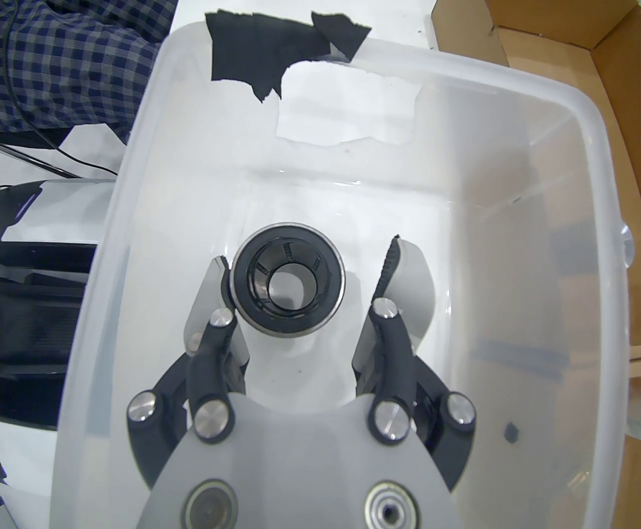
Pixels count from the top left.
From where the picture was taken, the point at (46, 169) is about 19.2 inches away.
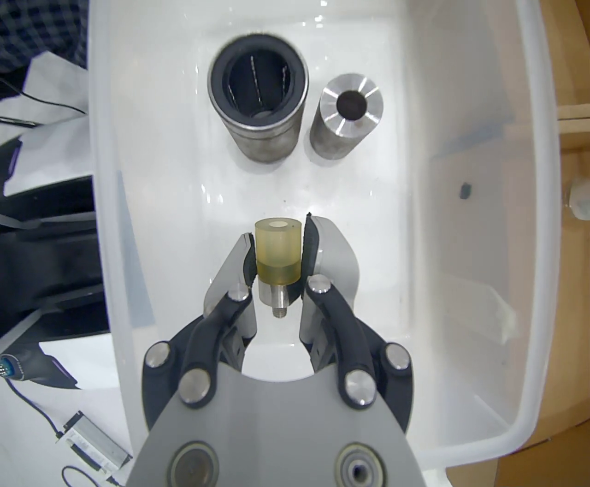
From where the picture was taken, the yellowish rubber bumper at (278, 249) is about 4.1 inches away.
